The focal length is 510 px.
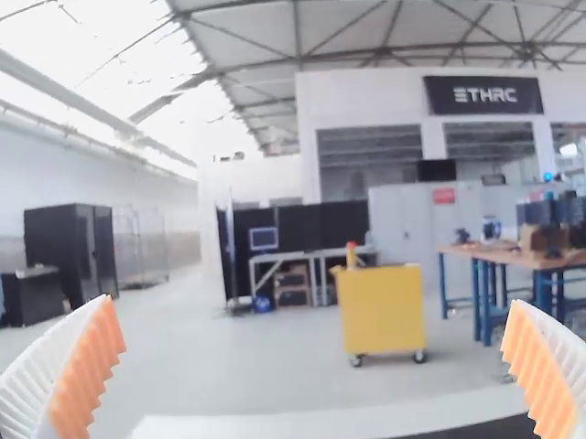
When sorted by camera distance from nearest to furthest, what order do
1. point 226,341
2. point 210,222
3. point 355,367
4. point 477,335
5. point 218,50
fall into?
point 355,367
point 477,335
point 226,341
point 218,50
point 210,222

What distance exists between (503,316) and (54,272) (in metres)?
5.835

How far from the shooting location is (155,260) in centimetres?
908.5

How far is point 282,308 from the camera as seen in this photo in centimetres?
716.6

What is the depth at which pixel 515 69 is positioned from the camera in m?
7.237

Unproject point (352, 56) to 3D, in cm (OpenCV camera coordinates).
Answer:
(58.1, -270.9, 753.1)

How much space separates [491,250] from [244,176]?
204.54 inches

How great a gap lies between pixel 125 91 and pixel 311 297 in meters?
4.694

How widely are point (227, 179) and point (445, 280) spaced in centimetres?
416.9

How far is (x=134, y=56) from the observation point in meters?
6.636

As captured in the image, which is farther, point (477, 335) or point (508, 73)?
point (508, 73)

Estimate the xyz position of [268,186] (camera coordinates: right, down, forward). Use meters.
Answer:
(-0.795, -0.717, 8.498)

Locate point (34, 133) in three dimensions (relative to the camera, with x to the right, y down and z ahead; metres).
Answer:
(-4.325, -1.455, 6.486)

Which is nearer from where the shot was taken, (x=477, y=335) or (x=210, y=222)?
(x=477, y=335)

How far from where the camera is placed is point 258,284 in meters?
7.339

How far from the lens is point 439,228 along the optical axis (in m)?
7.236

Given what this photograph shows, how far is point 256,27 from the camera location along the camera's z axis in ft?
21.176

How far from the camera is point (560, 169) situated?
7.067m

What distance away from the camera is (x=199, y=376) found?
4.026 meters

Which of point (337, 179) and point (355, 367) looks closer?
point (355, 367)

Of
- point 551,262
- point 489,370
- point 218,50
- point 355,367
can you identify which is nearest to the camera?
point 551,262

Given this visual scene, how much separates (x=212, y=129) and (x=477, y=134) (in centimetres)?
485.6

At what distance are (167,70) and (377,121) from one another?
11.284ft
